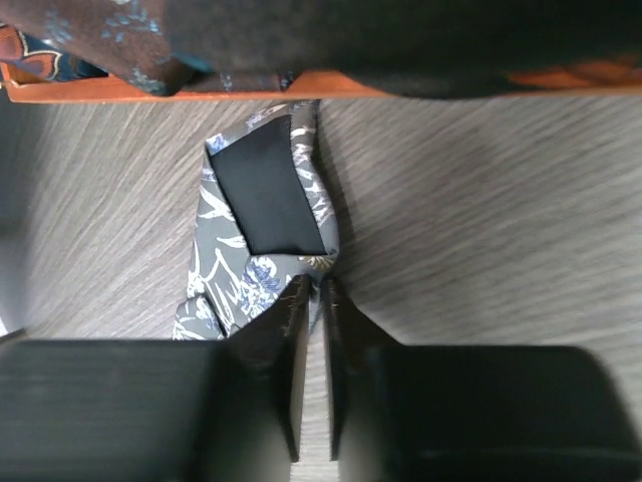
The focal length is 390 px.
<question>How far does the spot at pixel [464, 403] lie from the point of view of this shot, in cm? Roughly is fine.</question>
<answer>about 3 centimetres</answer>
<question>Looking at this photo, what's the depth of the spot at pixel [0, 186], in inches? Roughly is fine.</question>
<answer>about 14 inches</answer>
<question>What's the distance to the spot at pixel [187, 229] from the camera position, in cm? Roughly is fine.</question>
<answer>about 20 centimetres</answer>
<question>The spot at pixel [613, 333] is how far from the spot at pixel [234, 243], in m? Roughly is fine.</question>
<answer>about 0.13 metres</answer>
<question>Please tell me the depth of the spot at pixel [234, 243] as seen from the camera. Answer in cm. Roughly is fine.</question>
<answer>about 17 centimetres</answer>
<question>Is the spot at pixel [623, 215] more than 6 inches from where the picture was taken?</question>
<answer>no</answer>
